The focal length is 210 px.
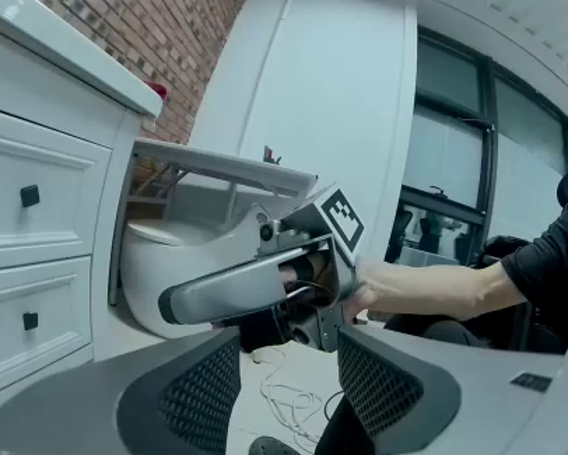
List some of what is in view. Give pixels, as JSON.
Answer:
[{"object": "drawers", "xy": [28, 258]}]

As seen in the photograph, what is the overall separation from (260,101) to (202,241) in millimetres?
978

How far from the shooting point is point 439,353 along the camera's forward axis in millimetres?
64

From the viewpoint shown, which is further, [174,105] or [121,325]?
[174,105]

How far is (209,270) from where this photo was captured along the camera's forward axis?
68.8cm

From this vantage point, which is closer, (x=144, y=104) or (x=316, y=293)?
(x=316, y=293)

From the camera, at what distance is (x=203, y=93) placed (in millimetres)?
1220

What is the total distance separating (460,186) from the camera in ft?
4.79

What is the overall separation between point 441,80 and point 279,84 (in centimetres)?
162.7

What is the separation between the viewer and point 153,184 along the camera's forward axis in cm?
91.2

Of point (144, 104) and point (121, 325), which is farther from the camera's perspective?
point (121, 325)

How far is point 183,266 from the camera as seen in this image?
2.170 ft

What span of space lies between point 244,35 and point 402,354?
186.9 centimetres

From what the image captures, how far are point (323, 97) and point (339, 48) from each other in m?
0.44

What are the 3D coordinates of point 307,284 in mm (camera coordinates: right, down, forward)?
(18, 45, 161)

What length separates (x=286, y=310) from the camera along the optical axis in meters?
0.17

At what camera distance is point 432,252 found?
1.50 meters

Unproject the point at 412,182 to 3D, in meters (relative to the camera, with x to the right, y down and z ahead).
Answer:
(1.014, -0.355, 1.492)
